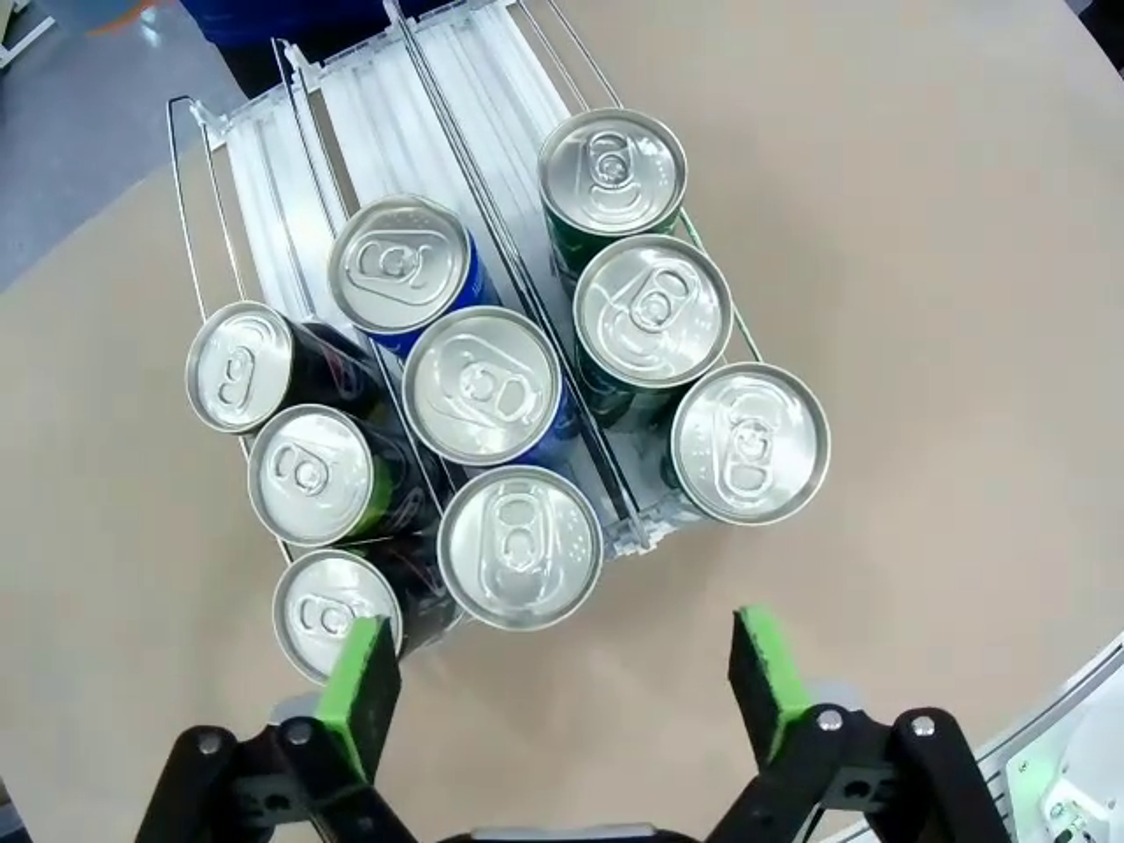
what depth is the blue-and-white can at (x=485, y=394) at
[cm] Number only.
20.0
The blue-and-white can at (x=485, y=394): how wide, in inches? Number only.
2.1
